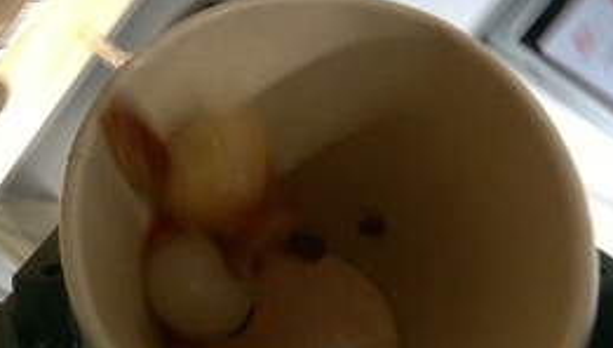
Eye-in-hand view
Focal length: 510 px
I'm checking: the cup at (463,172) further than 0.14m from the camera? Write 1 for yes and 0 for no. 0
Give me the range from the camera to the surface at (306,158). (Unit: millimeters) ~125mm.
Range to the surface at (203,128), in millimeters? ~95mm.
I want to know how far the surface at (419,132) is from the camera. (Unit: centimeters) ~10.2cm.
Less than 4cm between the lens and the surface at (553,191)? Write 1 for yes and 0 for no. 0
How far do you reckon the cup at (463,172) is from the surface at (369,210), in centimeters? ~4.0cm.
